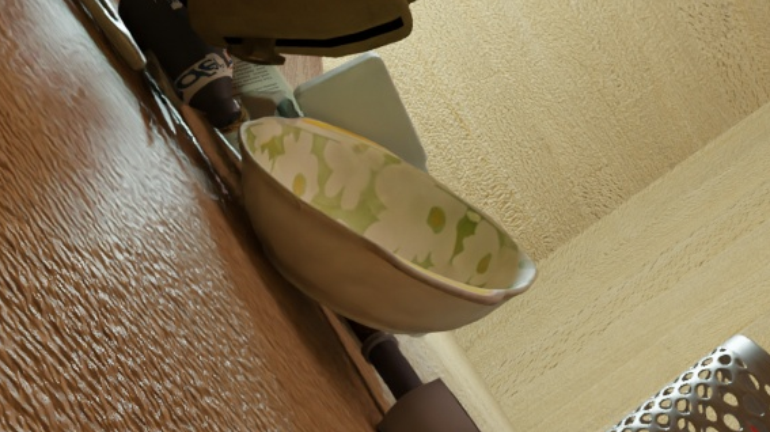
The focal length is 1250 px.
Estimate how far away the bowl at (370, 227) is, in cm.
72.0
